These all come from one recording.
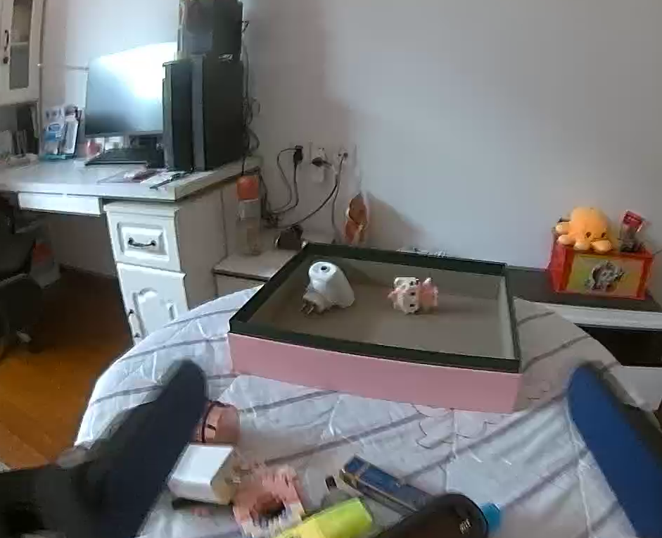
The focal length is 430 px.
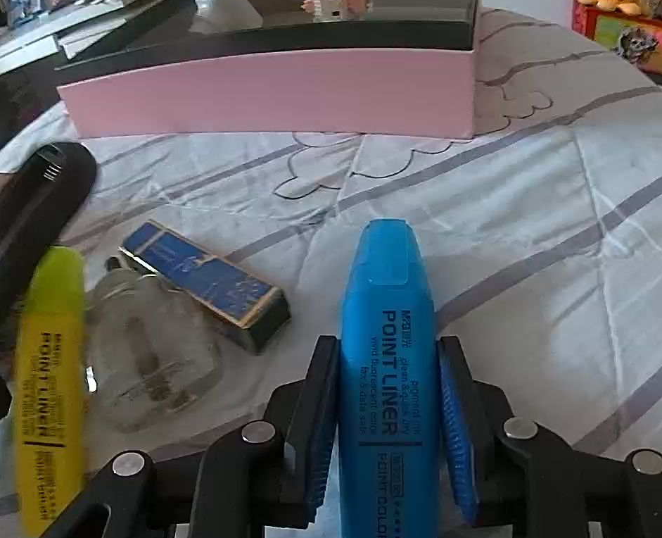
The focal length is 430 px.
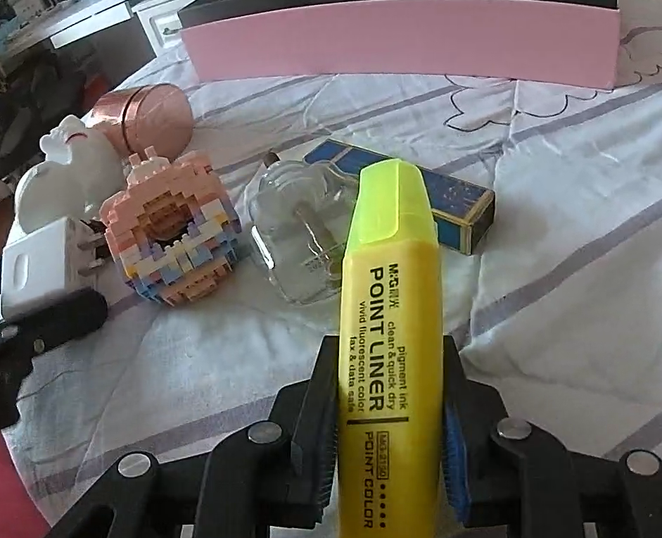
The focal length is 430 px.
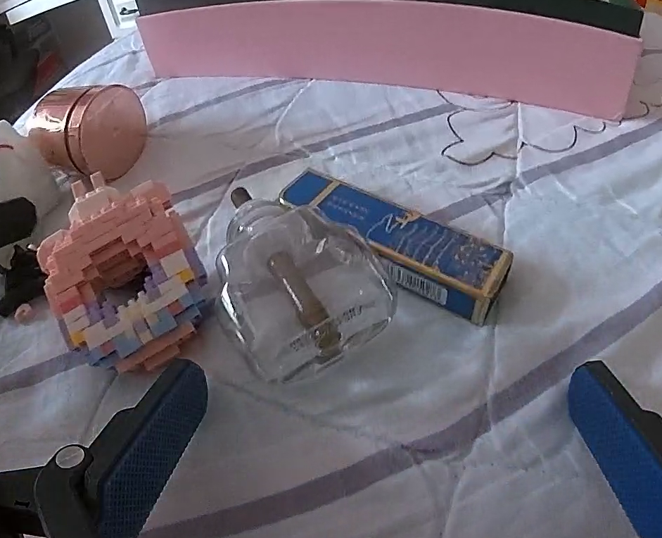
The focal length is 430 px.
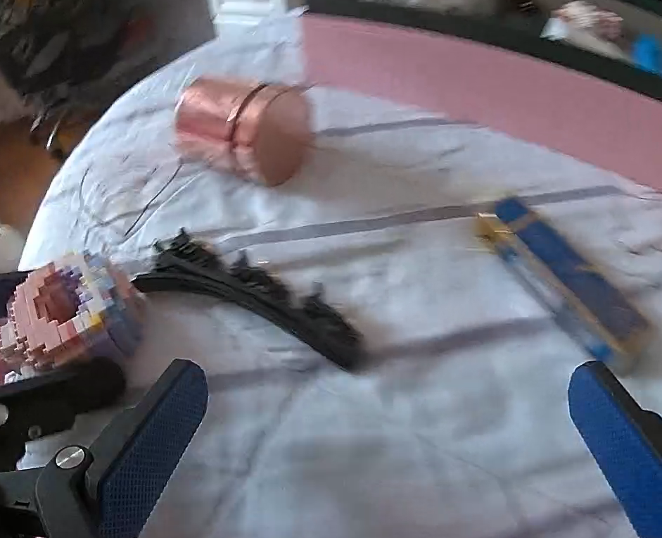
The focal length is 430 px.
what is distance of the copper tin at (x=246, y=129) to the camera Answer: 16.2 centimeters or so.
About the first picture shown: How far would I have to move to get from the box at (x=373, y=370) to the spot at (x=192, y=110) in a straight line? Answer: 111.7 centimeters
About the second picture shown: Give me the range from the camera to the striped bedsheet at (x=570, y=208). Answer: Roughly 14.6 centimeters from the viewpoint.
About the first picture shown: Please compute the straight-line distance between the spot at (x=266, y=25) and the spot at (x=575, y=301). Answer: approx 138.0 centimeters
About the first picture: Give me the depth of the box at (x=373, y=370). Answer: 36.9 centimeters or so.
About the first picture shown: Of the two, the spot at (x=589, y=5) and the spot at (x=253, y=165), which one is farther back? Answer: The more distant is the spot at (x=253, y=165).
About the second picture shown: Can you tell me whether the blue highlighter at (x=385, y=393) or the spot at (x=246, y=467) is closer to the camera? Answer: The spot at (x=246, y=467), I think.
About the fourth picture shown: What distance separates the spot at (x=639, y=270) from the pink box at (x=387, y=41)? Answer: approx 14.4 centimeters
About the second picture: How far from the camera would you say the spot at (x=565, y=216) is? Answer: I'd say 14.3 centimeters.
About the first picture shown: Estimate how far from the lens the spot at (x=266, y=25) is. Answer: It's 135.7 centimeters away.
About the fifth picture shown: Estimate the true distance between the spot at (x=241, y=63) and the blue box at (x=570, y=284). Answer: Approximately 24.7 centimeters.
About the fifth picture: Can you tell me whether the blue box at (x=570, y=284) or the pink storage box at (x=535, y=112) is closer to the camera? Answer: It looks like the blue box is nearer.
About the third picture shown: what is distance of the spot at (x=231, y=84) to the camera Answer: Roughly 26.3 centimeters.
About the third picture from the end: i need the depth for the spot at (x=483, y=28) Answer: Somewhere near 17.9 centimeters.
